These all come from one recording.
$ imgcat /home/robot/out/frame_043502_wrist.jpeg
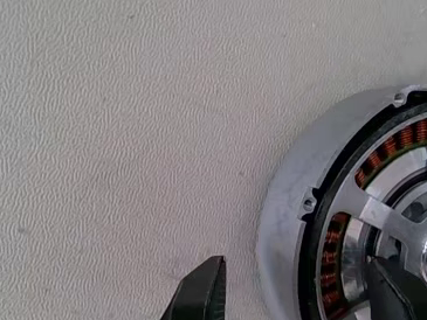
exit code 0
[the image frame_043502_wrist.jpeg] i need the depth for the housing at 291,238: 11.6 centimeters
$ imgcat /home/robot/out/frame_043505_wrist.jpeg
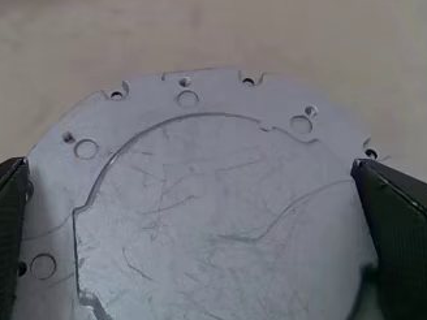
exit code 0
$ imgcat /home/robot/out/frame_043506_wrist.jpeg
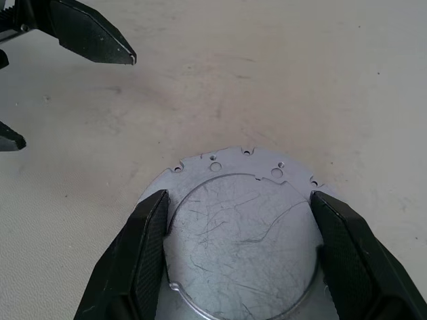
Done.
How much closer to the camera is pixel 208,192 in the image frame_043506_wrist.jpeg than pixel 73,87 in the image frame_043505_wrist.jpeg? 7.7 centimeters
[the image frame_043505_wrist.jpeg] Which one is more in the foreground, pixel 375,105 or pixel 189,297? Pixel 189,297
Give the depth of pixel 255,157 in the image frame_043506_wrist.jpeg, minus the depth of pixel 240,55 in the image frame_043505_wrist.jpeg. -8.2 centimeters
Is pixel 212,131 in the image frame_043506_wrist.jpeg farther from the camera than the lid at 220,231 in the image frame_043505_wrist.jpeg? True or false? True
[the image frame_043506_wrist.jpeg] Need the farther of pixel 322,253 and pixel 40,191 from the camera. Pixel 40,191
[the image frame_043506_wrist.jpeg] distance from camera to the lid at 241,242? 9.2 centimeters
